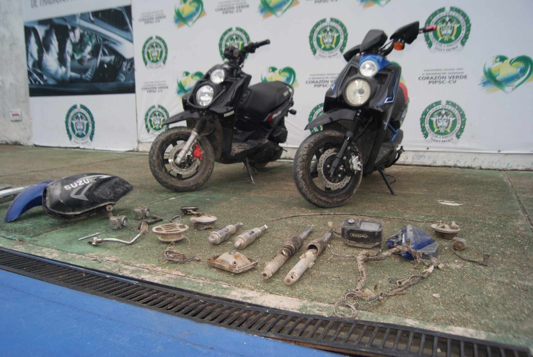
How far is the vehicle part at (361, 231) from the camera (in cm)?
176.6
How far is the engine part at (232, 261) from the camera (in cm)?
150.7
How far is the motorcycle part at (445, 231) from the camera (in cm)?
184.5
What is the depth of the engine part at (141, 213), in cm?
217.2
